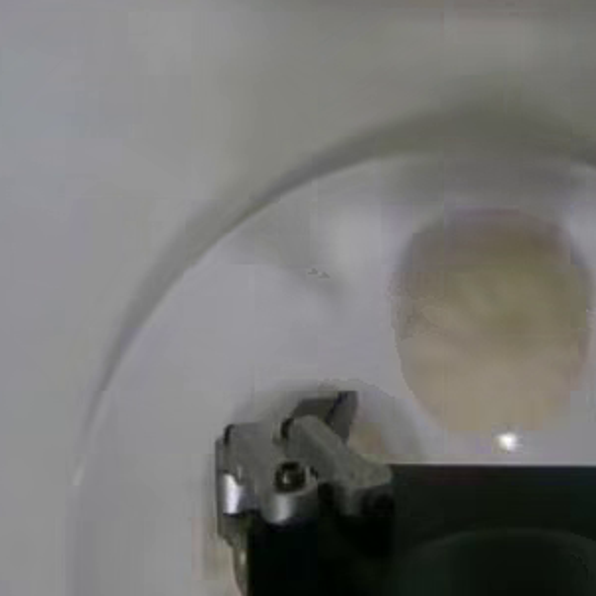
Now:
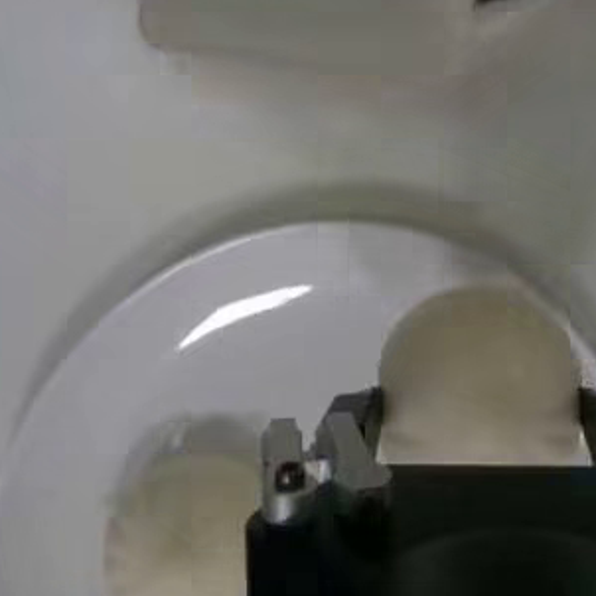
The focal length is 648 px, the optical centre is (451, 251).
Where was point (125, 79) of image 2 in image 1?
[193, 1]
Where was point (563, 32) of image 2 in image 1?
out of view
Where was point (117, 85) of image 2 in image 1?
[185, 8]
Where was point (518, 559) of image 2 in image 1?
on the gripper
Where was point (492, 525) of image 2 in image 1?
on the gripper
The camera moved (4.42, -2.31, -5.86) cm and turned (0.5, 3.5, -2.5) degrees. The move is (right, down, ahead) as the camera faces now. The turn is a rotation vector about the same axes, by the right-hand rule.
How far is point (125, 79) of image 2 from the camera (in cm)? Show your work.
Match in image 1: (193, 1)
Lens distortion: small
Corrected for the turn = (193, 1) rotated by (-0.5, -3.5, 2.5) degrees = (158, -11)
Shift in y = -11 − 79 = -90 px
Pixels from centre = -11 − 251 = -262 px
Depth = (focal length × move down − pixels from centre × move ahead) ÷ shift = (648 × (-2.31) − (-262) × (-5.86)) ÷ (-90) = (-1496.88 − 1535.32) ÷ (-90) = -3032.2 ÷ (-90) = 33.7 cm
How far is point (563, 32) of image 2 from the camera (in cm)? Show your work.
Match in image 1: out of view, so can't triangulate
Depth by eye ≈ 37.1 cm
